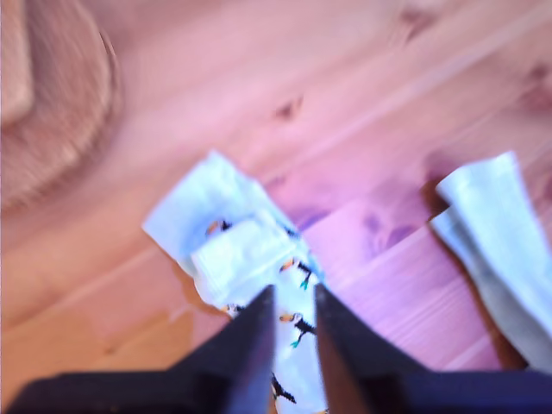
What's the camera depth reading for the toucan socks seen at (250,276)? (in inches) 10.9
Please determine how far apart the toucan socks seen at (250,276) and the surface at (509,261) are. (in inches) 7.5
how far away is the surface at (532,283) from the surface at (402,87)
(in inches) 7.3
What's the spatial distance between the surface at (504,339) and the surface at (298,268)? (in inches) 6.6
